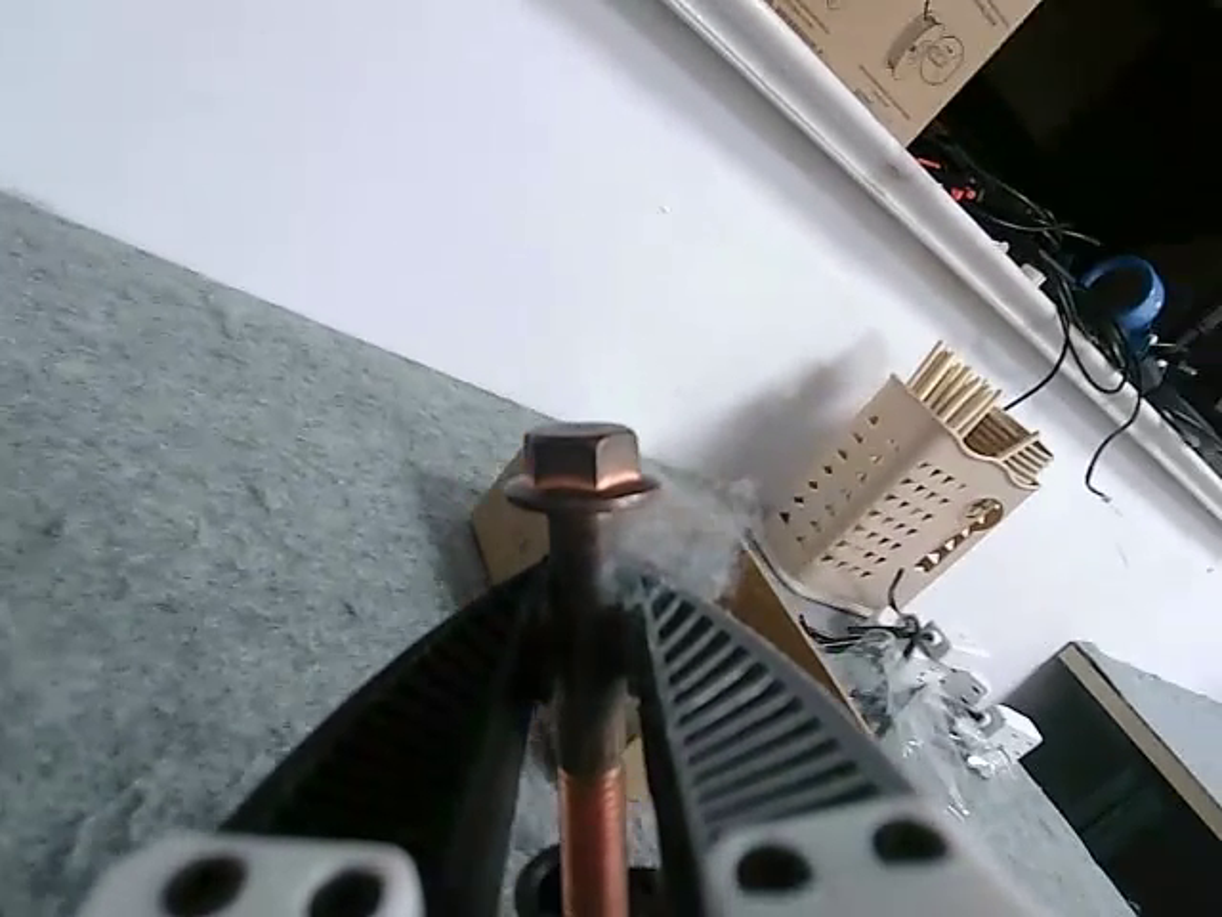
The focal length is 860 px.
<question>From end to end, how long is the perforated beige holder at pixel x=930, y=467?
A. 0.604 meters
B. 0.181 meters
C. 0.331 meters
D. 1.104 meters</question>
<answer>B</answer>
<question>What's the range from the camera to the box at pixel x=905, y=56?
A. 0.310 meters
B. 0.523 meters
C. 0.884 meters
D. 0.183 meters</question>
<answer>B</answer>
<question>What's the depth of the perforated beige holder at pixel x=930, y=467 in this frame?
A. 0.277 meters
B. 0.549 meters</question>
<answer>B</answer>
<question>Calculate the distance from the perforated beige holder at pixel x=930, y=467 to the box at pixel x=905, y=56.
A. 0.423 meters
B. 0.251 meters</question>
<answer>B</answer>
